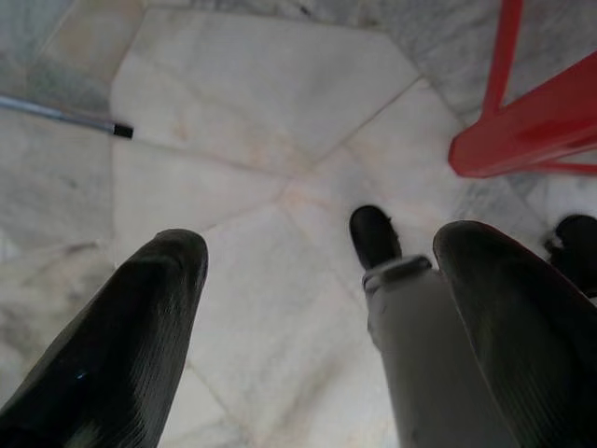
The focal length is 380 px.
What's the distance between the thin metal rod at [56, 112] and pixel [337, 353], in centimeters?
60.1 cm.

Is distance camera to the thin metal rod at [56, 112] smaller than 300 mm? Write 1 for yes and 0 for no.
0

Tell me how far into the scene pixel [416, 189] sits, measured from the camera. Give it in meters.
0.619 m.

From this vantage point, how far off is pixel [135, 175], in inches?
26.3 in.

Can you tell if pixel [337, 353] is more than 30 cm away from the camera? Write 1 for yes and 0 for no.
1

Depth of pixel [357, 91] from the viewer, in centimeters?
61.5 cm.

